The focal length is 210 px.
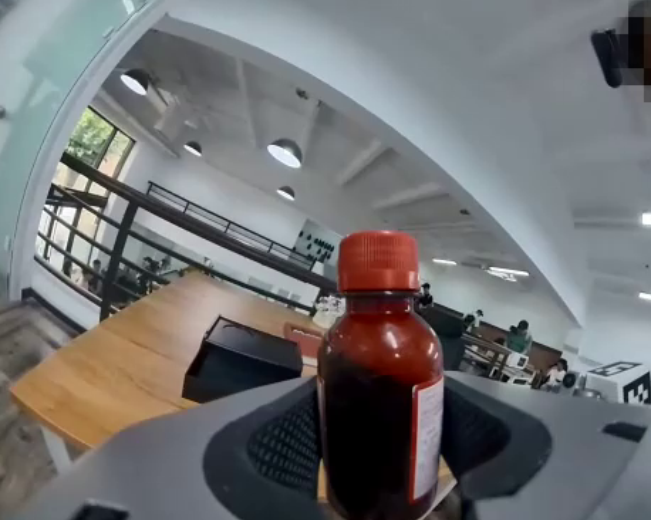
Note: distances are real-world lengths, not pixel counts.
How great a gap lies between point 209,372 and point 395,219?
23.602 ft

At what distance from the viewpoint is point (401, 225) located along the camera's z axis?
681.9cm

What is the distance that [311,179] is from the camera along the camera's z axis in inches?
275.20

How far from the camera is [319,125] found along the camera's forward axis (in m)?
4.376

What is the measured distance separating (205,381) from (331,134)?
16.922 ft

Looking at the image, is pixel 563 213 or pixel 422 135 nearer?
pixel 422 135

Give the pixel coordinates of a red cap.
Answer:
(380, 263)

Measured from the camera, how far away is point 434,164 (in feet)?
4.812

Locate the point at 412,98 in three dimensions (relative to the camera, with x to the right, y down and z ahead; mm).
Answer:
(635, -1306, 1382)

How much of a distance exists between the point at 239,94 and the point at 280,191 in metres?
2.583

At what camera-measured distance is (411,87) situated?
1.374 metres

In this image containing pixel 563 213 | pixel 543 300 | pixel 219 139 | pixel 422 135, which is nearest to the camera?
pixel 422 135

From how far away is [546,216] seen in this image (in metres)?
1.862

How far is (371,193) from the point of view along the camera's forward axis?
6.321 metres

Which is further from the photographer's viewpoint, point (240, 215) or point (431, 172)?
point (240, 215)

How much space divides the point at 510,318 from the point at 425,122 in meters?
5.850

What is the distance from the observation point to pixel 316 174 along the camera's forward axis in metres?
6.903

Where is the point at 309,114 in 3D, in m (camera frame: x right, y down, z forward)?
(-0.446, -3.030, 4.072)
